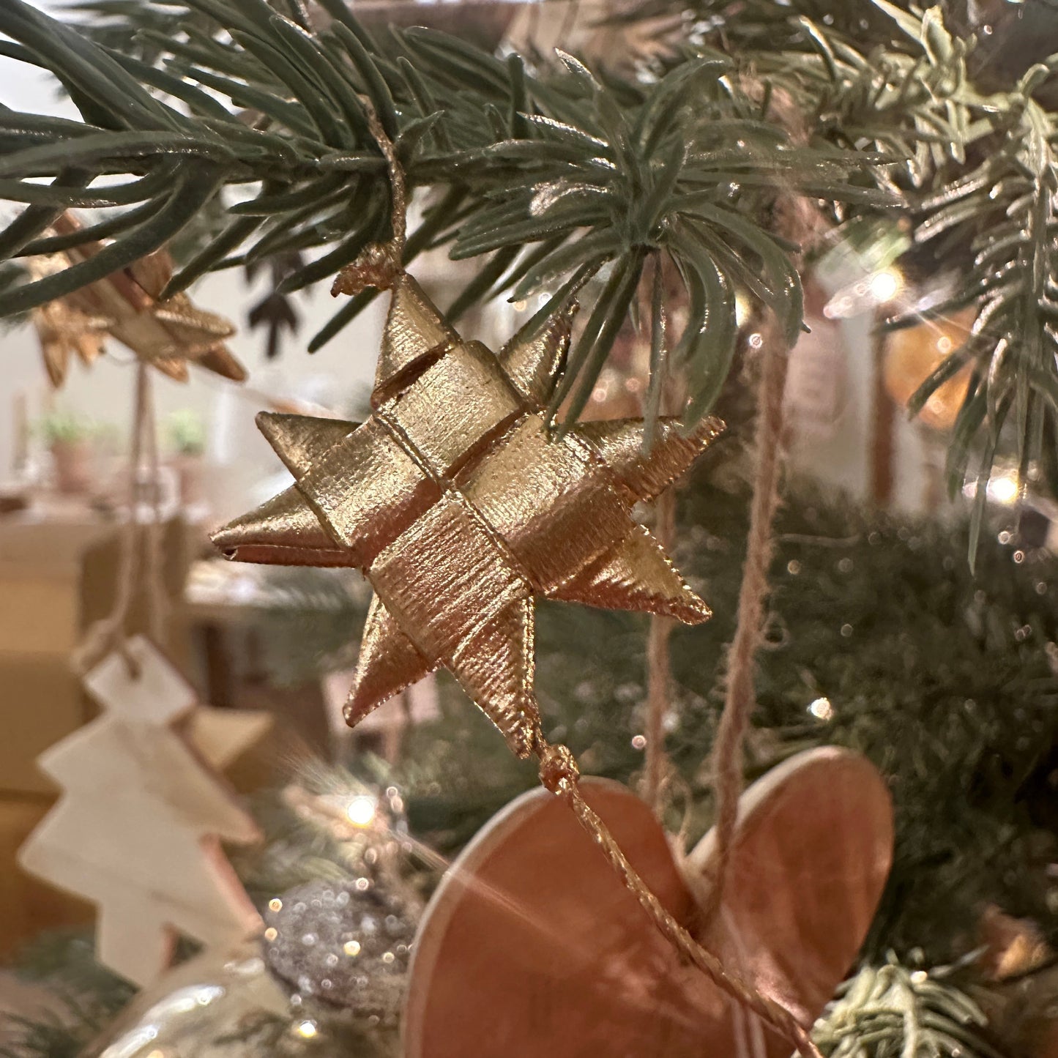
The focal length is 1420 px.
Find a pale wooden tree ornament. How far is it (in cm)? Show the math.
Location: (143, 821)
Endpoints: (127, 643), (162, 970)
Span in the image = sqrt((162 - 127)^2 + (970 - 643)^2) = 329 px
Physical span: about 7.3 cm
Distance = focal length * physical span / span in the image = 1420 * 7.3 / 329 = 31.5 cm
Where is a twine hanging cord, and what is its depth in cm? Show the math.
Location: (135, 545)
Endpoints: (130, 672), (147, 365)
Span in the image = sqrt((147 - 130)^2 + (672 - 365)^2) = 307 px
Physical span: about 7.1 cm
Distance = focal length * physical span / span in the image = 1420 * 7.1 / 307 = 32.8 cm
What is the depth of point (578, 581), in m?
0.193
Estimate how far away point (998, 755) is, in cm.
25.5
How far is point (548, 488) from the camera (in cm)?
19.1
